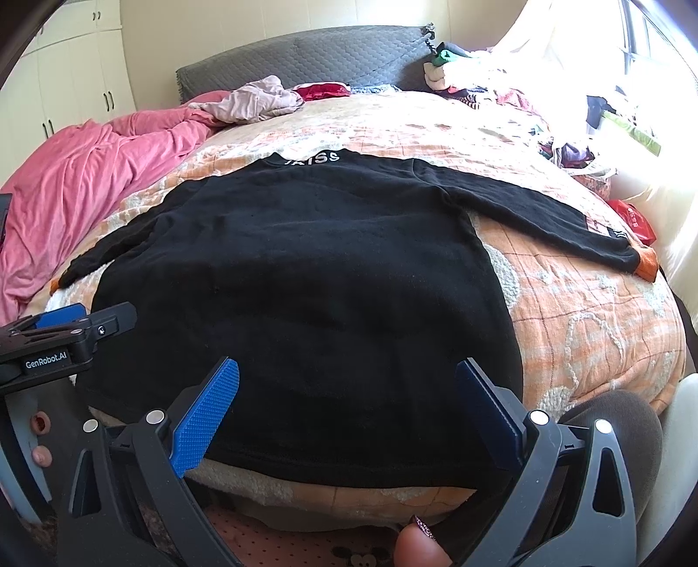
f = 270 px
Compared to the point at 465,385, how much farther from the lens is the point at 313,186 (inches)? Just the number.
10.3

If you measured from the camera, would the point at 294,495 or the point at 345,163 be closer?
point at 294,495

Give me the depth of the point at 327,62. (in inches) Just the number.
60.0

